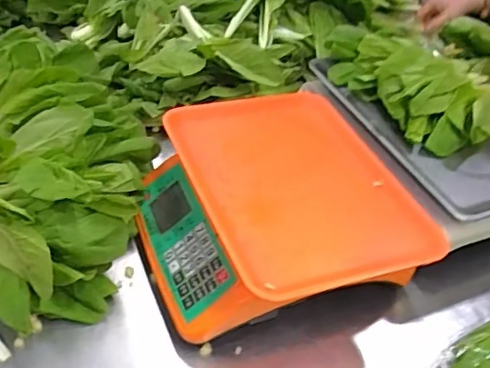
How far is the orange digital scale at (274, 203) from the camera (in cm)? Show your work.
Endpoints: (166, 310), (442, 228)
Actual size ~ 34.1 cm
Apparent size = sqrt((442 - 166)**2 + (310 - 228)**2) = 288 px
Focal length ~ 540 px
Depth = focal length * actual size / apparent size = 540 * 34.1 / 288 = 63.9 cm
